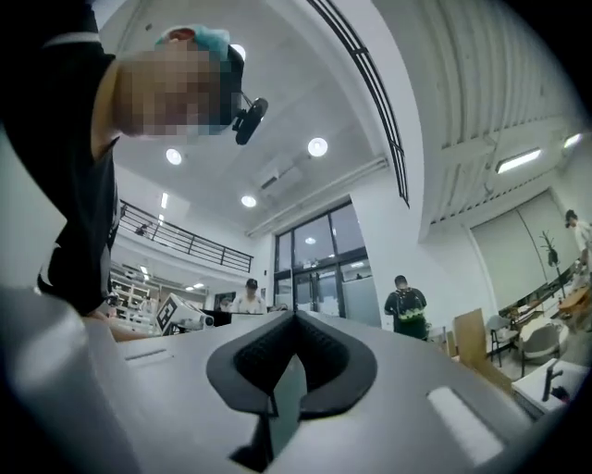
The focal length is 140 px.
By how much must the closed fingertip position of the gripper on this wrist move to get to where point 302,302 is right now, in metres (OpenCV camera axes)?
(0.230, 1.870, 4.159)

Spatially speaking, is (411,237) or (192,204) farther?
(192,204)

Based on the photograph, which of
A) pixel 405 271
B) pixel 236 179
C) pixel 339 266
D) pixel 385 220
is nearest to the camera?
pixel 405 271

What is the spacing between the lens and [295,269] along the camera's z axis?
484.6 centimetres

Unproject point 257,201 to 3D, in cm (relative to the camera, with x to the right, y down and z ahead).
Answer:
(-156.5, -169.7, 564.1)

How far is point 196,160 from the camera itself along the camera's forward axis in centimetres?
392.2

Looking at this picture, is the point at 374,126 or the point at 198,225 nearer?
the point at 374,126

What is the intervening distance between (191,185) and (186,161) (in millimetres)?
1074

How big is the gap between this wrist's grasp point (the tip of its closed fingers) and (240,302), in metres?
2.286

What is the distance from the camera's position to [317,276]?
424.8 cm

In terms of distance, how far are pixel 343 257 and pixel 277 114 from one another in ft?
14.889

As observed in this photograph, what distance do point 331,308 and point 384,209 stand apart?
2.994 metres

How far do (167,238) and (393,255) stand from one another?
6.993 metres

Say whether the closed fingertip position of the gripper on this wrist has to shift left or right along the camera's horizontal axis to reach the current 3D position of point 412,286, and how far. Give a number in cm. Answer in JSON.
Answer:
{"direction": "right", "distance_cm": 237.7}

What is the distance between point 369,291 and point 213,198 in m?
6.506

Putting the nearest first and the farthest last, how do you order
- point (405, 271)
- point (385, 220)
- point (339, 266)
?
point (405, 271) < point (385, 220) < point (339, 266)

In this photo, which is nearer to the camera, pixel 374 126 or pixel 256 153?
pixel 374 126

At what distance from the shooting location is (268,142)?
3.813 metres

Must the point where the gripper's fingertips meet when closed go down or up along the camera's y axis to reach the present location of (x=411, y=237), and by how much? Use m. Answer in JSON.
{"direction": "up", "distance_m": 0.153}

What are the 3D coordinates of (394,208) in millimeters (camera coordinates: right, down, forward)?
(2508, -837, 3059)

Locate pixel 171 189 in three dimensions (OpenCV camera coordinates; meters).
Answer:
(-5.296, -2.261, 4.665)

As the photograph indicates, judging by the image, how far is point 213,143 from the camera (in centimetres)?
355.6

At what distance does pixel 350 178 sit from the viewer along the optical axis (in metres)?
3.958

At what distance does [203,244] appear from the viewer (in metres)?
4.714

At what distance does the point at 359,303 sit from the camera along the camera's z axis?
10.407 ft

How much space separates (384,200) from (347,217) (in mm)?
1262

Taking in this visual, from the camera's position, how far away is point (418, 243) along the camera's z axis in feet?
8.087
